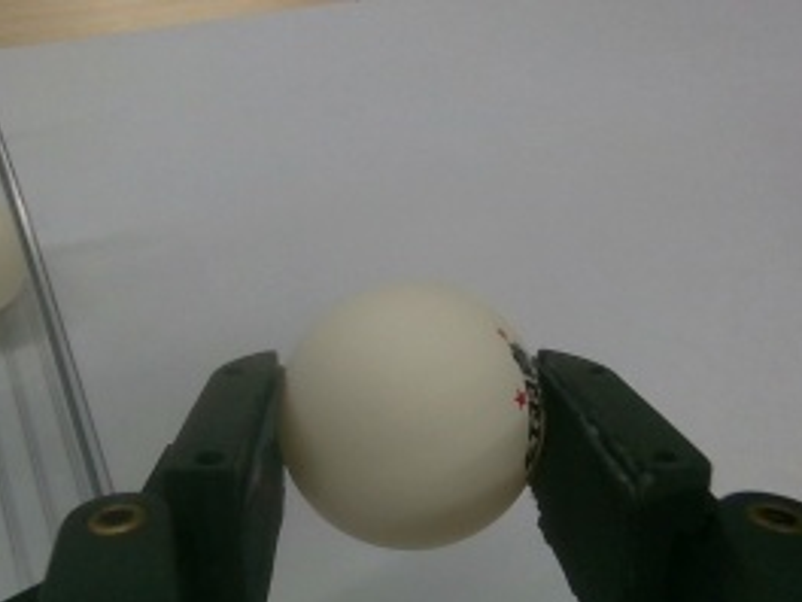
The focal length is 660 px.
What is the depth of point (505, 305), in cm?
25.3
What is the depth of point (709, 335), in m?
0.259
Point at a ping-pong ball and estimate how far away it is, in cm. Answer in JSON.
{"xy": [411, 411], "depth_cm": 7.2}
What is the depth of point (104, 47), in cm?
29.8
